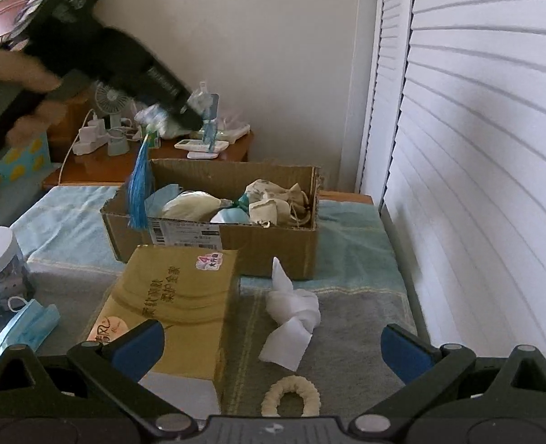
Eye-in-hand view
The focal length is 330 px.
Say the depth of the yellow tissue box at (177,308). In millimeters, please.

Approximately 224 millimeters.

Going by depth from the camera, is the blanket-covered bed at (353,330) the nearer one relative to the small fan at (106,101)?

Yes.

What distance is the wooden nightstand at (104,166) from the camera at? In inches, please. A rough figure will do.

Approximately 30 inches.

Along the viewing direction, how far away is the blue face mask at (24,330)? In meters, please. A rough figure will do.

Approximately 0.23 meters.

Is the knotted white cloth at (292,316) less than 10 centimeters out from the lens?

No.

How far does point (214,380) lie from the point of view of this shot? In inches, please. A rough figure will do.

Approximately 7 inches.

